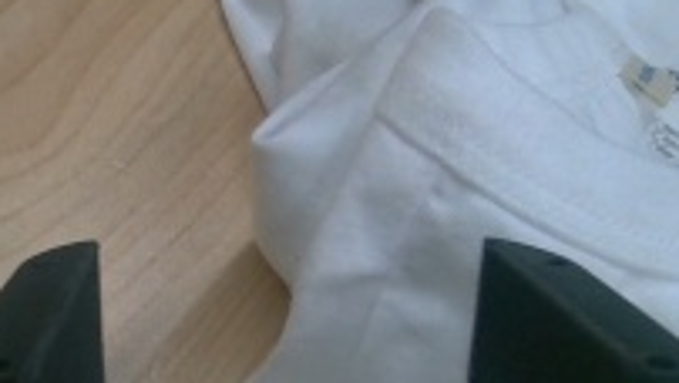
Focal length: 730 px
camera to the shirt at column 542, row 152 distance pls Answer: about 12.5 centimetres
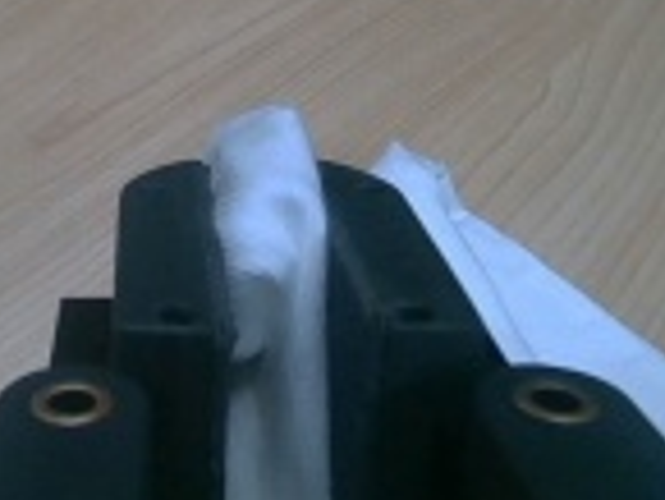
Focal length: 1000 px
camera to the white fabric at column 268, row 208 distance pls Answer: about 9.8 centimetres
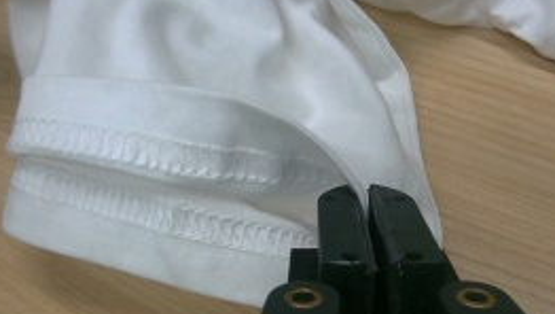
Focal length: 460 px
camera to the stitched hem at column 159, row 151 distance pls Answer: about 9.6 centimetres
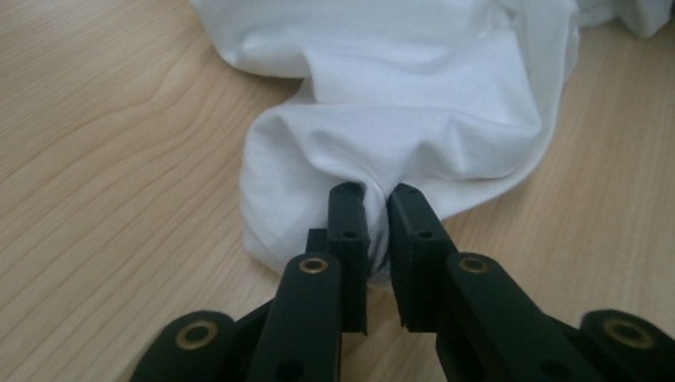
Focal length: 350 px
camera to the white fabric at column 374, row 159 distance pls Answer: about 9.6 centimetres
